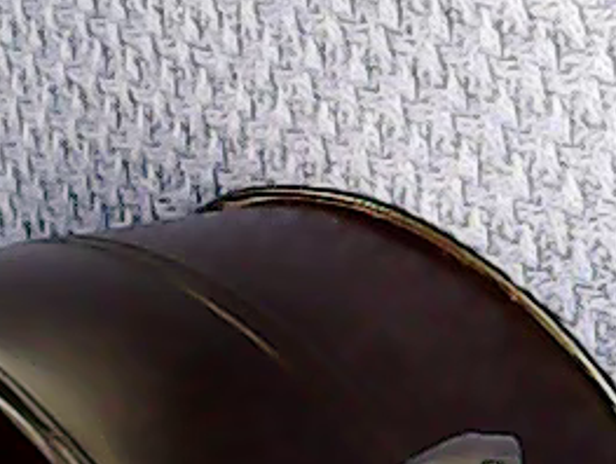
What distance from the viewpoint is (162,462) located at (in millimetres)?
152

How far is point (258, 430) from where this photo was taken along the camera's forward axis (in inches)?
6.43

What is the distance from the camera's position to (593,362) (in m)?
0.213

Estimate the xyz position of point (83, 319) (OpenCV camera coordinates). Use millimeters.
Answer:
(-30, 12, 168)

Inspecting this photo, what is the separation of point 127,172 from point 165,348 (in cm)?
10.5

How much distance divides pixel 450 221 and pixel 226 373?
6.6 centimetres

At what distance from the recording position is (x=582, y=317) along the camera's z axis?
212 millimetres

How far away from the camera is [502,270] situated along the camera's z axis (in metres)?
0.220

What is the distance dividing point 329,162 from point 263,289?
51 mm

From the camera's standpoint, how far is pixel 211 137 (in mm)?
250

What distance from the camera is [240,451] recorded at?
0.522 ft

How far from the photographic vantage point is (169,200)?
261 mm

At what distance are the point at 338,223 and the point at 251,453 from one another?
0.068 metres

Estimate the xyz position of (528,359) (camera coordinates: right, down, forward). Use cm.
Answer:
(3.5, 2.0, 20.3)

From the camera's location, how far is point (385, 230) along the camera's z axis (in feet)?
0.729

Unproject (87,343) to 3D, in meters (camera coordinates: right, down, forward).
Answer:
(-0.029, 0.014, 0.164)
